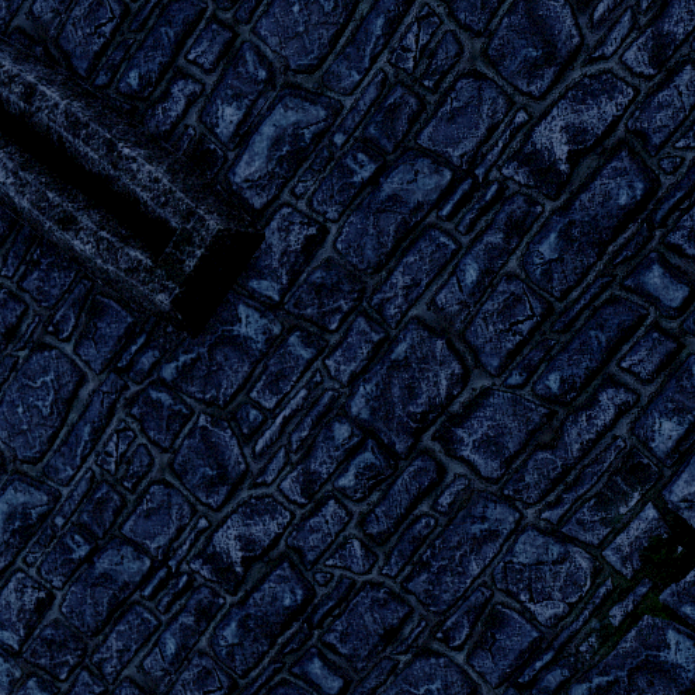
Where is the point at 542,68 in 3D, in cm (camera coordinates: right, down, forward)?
(122, -174, 295)

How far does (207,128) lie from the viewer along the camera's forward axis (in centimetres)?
317

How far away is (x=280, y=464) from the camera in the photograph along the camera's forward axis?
124 inches

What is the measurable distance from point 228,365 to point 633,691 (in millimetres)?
3506

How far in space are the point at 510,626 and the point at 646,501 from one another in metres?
1.23

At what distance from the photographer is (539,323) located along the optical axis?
2.97 m

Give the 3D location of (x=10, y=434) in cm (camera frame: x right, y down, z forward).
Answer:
(-262, 68, 338)

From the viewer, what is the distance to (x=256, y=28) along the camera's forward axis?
10.3 feet

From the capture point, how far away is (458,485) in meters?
3.04

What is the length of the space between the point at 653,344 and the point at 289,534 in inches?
107

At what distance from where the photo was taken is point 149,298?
9.97 ft

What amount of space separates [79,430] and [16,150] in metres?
2.03

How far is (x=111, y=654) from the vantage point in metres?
3.33

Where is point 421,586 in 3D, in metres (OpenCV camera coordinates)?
(0.51, 1.67, 3.08)

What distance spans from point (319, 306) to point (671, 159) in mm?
2358

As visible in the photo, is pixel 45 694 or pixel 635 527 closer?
pixel 635 527

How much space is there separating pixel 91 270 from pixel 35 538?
7.03 ft

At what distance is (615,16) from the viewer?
2900 millimetres

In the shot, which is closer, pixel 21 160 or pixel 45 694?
pixel 21 160

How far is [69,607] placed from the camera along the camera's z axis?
335 centimetres

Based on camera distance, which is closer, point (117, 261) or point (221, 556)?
point (117, 261)
